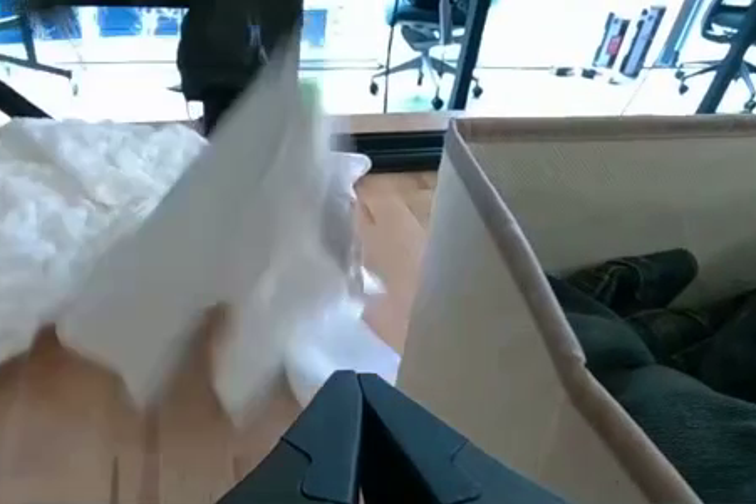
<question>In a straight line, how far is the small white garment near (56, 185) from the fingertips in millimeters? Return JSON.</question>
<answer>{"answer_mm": 394}</answer>
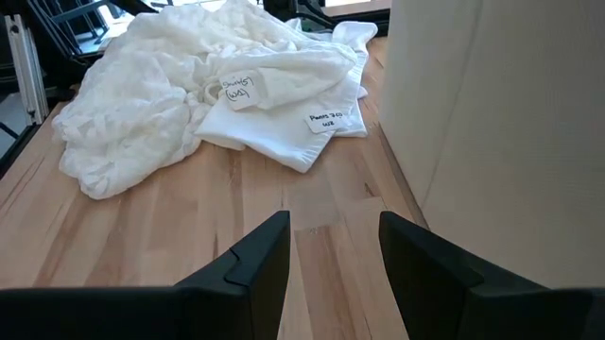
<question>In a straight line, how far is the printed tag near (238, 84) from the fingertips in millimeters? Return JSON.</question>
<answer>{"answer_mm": 284}</answer>
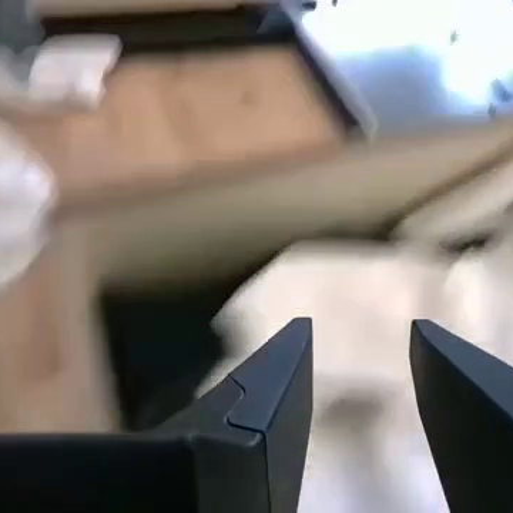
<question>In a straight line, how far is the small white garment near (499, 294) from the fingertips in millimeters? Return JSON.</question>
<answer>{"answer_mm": 138}</answer>
